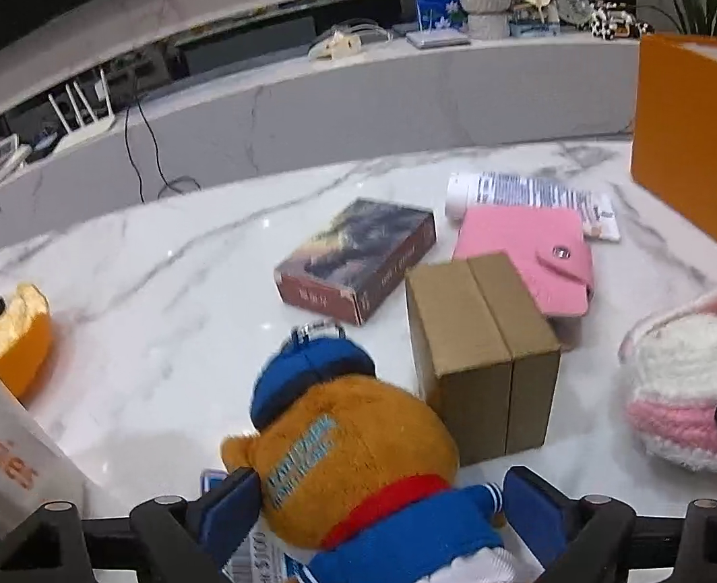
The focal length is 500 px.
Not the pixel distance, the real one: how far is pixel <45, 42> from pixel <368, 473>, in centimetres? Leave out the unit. 168.4
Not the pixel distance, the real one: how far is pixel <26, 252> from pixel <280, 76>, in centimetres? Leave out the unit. 93.1
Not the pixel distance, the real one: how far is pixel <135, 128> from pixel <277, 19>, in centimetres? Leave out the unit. 53.1
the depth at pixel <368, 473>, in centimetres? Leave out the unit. 13.0
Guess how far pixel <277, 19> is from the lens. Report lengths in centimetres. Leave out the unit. 135.4
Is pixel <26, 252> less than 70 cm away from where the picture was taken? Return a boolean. true
